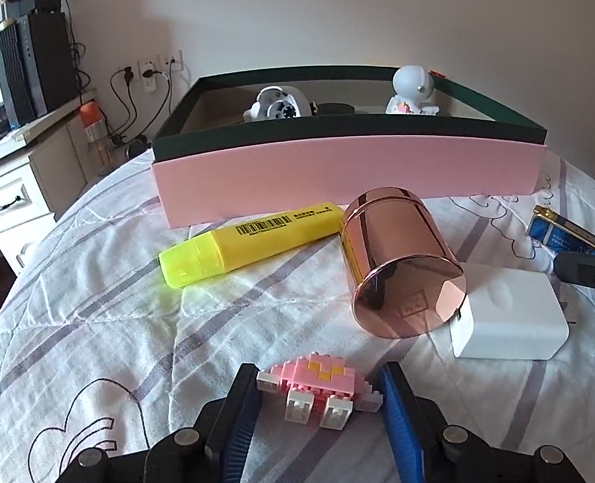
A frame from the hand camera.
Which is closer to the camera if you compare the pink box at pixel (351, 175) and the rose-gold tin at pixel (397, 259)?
The rose-gold tin

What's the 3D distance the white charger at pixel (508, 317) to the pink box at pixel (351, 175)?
12.7 cm

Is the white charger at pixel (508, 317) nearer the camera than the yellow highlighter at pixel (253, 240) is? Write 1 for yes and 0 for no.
1

